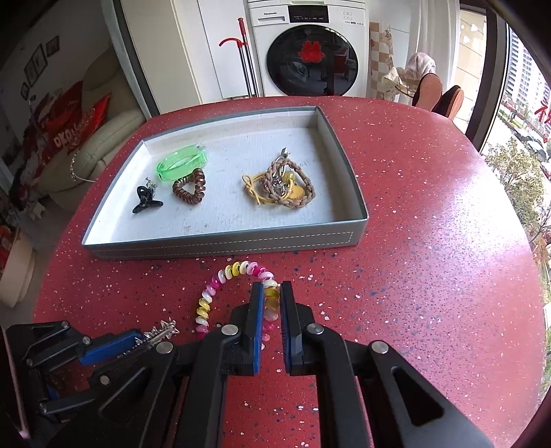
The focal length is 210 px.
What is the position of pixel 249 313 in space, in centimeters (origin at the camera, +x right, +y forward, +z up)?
(-0.9, 9.1, -3.5)

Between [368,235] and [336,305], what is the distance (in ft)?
0.23

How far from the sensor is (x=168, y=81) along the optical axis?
0.74 m

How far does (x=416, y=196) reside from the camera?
0.636ft

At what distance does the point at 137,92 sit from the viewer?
76.9cm

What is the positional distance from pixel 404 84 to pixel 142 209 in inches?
42.25

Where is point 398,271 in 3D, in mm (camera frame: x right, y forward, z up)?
(109, 154, -30)

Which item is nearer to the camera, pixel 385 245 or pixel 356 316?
pixel 356 316

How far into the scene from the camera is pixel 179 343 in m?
0.14

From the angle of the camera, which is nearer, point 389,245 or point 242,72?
point 389,245

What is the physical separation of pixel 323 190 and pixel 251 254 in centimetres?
9.7

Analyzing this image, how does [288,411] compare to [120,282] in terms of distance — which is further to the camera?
[120,282]

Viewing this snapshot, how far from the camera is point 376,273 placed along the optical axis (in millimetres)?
157

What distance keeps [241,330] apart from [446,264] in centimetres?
19.0

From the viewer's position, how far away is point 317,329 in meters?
0.08

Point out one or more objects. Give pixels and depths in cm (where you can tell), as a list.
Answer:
- white washing machine (311, 52)
- brown coil hair tie (190, 190)
- grey tray (223, 241): 16.2 cm
- red-handled mop (242, 56): 71.2 cm
- green bangle (180, 165)
- yellow cord (253, 192)

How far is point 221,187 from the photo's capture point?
22.8 cm

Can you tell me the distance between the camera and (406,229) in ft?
0.57
